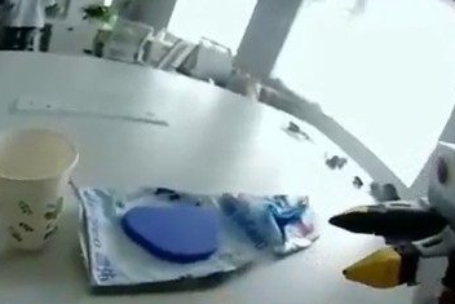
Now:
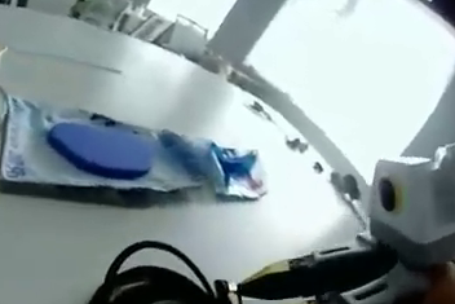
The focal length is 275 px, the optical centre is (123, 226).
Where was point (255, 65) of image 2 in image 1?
[281, 78]
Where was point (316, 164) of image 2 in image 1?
[355, 179]
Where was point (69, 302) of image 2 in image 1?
out of view
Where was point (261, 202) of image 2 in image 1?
[314, 248]
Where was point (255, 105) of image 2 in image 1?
[291, 126]
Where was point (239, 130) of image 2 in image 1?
[283, 164]
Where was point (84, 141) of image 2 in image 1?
[157, 226]
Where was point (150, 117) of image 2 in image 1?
[205, 175]
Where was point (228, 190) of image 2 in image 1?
[285, 247]
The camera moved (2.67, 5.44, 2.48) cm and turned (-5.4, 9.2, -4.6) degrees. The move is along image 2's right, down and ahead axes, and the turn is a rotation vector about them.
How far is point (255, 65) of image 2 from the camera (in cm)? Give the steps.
Match in image 1: (281, 78)
Lens distortion: too large to triangulate
Depth ~ 222.7 cm
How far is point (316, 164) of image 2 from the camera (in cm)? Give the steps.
Match in image 1: (355, 179)
Lens distortion: too large to triangulate
Depth ~ 95.8 cm
